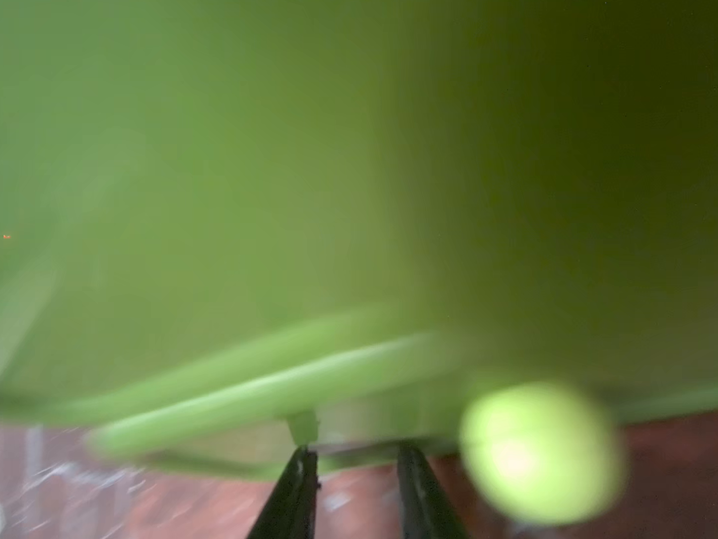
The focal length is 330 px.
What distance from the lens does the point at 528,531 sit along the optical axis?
8.9cm

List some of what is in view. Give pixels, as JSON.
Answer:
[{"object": "bottom knob", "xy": [540, 452]}]

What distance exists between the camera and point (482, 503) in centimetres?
9.5

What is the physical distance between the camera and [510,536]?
0.09m

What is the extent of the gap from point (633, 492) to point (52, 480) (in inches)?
10.89

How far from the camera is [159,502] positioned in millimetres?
149

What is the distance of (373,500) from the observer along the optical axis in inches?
4.33

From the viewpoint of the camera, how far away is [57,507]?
0.18 meters

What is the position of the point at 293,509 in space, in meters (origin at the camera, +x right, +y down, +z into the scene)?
(-0.014, 0.046, 0.069)

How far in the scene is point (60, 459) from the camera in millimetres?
197

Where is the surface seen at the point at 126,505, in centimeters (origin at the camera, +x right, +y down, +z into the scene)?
(-11.0, 10.5, 15.7)

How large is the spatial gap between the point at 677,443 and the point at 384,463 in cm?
8.0

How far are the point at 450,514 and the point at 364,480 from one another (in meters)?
0.05

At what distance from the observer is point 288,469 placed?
3.21 inches
